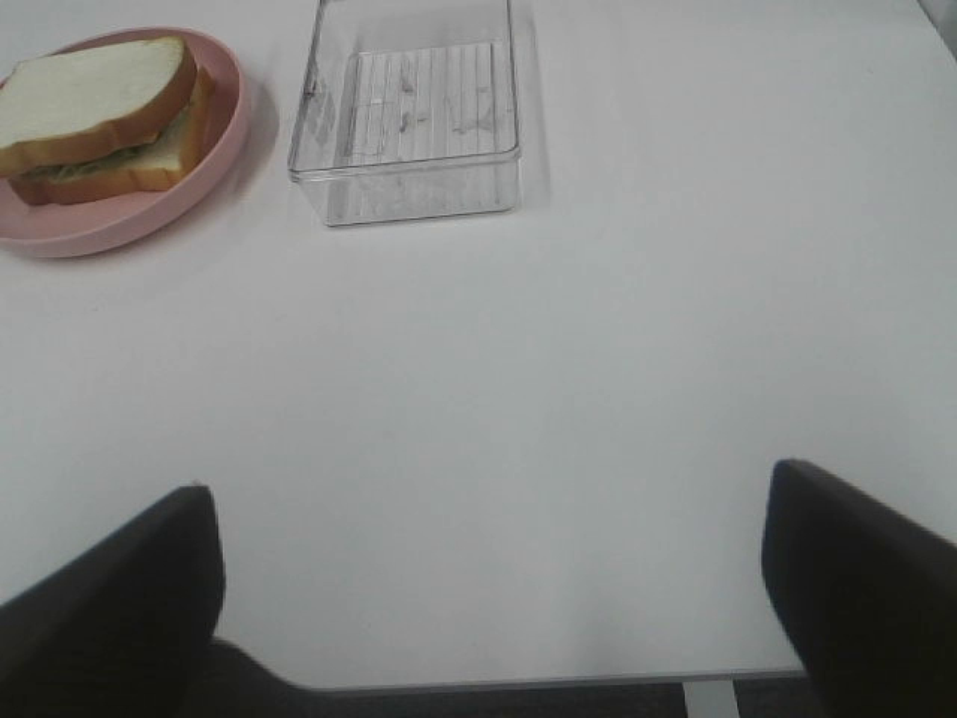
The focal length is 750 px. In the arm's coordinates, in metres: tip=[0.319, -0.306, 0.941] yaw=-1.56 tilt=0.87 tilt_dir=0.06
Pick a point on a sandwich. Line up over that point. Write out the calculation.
Sandwich: at (100, 123)
Going straight down, the gripper lands at: (492, 658)
Gap right in the image ≈ -0.233 m
Gap up in the image ≈ 0.303 m
Image right, in the arm's axes = (cos(yaw), sin(yaw)) = (cos(-1.56), sin(-1.56)) = (0.011, -1.000)
Image up, in the arm's axes = (-sin(yaw), cos(yaw)) = (1.000, 0.011)
Move = gap right × image right + gap up × image up = -0.233 × (0.011, -1.000) + 0.303 × (1.000, 0.011) = (0.300, 0.236) m
Goal = tip + move = (0.319, -0.306) + (0.300, 0.236) = (0.619, -0.070) m
Distance to move = √(0.300² + 0.236²) = 0.382 m
Lined up before the move (within 0.02 m)? 0.382 ≥ 0.02, so no
